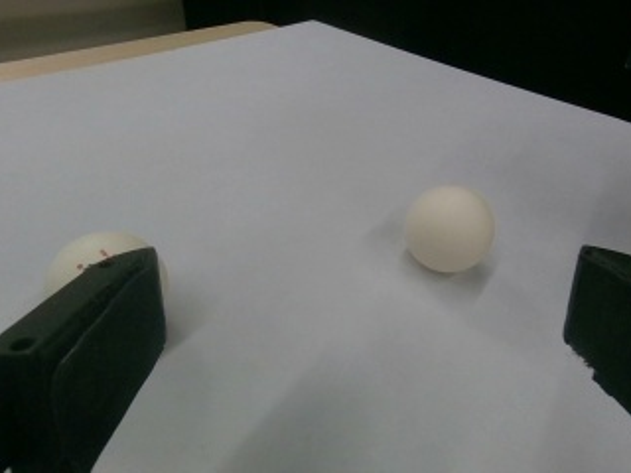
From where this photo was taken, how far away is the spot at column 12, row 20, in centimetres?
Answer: 118.4 cm
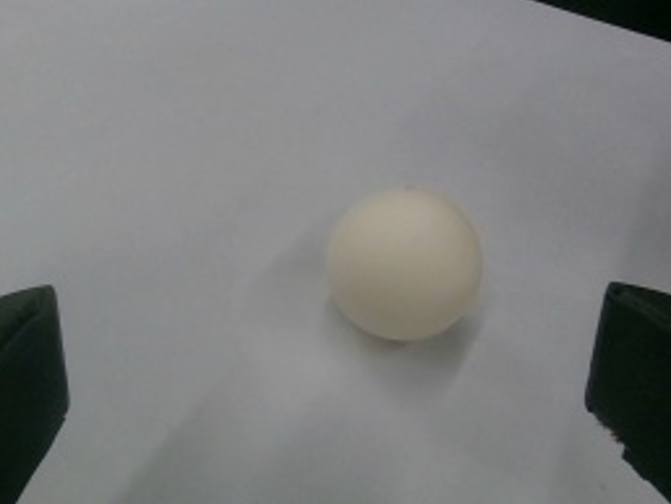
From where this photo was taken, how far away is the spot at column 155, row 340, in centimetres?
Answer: 14.6 cm
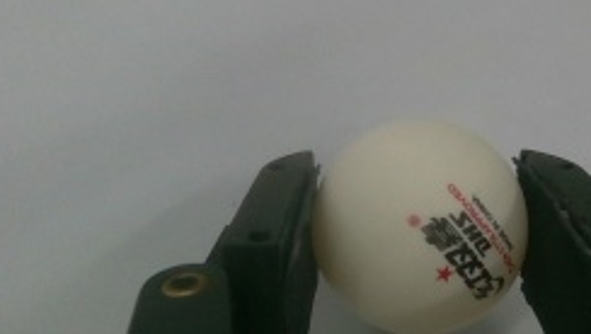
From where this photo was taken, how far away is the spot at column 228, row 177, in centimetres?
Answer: 13.5 cm
